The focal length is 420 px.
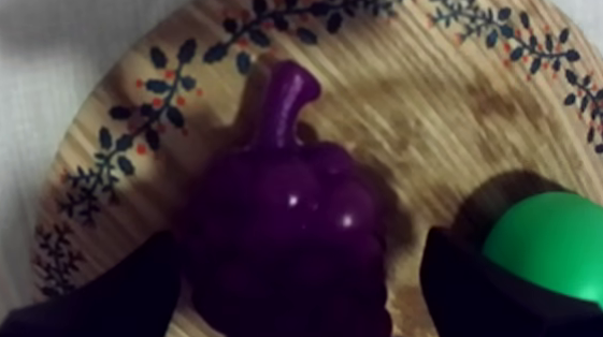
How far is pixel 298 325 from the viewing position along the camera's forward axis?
110 mm

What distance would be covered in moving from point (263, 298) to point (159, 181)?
0.209 ft

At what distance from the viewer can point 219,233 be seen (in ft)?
0.365

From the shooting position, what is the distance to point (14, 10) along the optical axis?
130mm

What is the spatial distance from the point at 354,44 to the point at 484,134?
6.9 cm

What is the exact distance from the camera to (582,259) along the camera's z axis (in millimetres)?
124

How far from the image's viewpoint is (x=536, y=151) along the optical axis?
169mm

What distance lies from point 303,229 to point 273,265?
0.042 feet

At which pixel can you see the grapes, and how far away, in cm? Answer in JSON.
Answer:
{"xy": [290, 222], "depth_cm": 10.5}

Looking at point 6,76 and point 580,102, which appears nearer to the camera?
point 6,76

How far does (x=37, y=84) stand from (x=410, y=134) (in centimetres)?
15.1

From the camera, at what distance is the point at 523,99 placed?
160mm

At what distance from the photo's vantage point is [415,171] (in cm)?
16.5

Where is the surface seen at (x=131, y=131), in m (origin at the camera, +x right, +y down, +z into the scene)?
(-0.061, -0.013, 0.140)

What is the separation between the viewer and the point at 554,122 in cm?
16.5

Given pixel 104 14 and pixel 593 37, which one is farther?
pixel 593 37

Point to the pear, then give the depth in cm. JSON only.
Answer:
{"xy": [559, 255], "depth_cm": 12.8}

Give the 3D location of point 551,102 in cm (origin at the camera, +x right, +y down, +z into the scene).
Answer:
(11.4, -2.9, 16.2)
